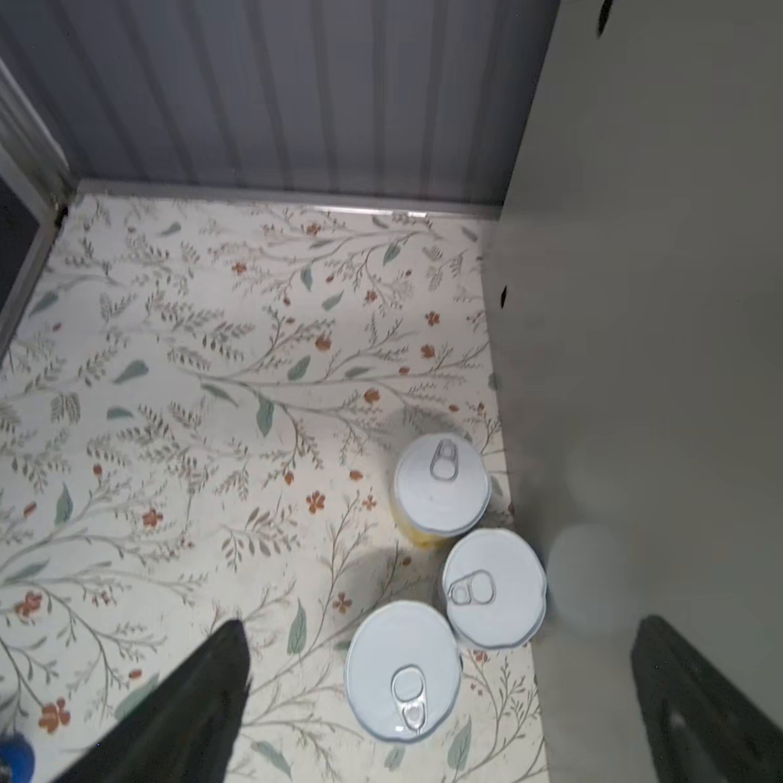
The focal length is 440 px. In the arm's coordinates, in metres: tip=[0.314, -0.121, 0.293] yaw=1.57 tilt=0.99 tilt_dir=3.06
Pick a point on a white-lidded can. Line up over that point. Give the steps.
White-lidded can: pixel (403, 664)
Going straight down, the gripper lands at: (399, 659)
Error right in the picture ≈ 0.002 m
Error up in the picture ≈ -0.003 m
Picture right, in the arm's axes = (cos(yaw), sin(yaw)) = (cos(1.57), sin(1.57)) = (0.001, 1.000)
Picture up, in the arm's axes = (-sin(yaw), cos(yaw)) = (-1.000, 0.001)
Move = error right · picture right + error up · picture up = 0.002 · (0.001, 1.000) + (-0.003) · (-1.000, 0.001) = (0.003, 0.002) m
Goal = tip + move = (0.314, -0.121) + (0.003, 0.002) = (0.317, -0.119) m
Distance to move = √(0.003² + 0.002²) = 0.004 m
Already lined up (within 0.02 m)? 0.004 < 0.02, so yes
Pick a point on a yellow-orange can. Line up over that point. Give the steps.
Yellow-orange can: pixel (442, 485)
Going straight down, the gripper lands at: (399, 659)
Error right in the picture ≈ 0.029 m
Error up in the picture ≈ 0.108 m
Picture right, in the arm's axes = (cos(yaw), sin(yaw)) = (cos(1.57), sin(1.57)) = (0.001, 1.000)
Picture up, in the arm's axes = (-sin(yaw), cos(yaw)) = (-1.000, 0.001)
Move = error right · picture right + error up · picture up = 0.029 · (0.001, 1.000) + 0.108 · (-1.000, 0.001) = (-0.108, 0.029) m
Goal = tip + move = (0.314, -0.121) + (-0.108, 0.029) = (0.206, -0.092) m
Distance to move = √((-0.108)² + 0.029²) = 0.112 m
Already lined up (within 0.02 m)? 0.112 ≥ 0.02, so no
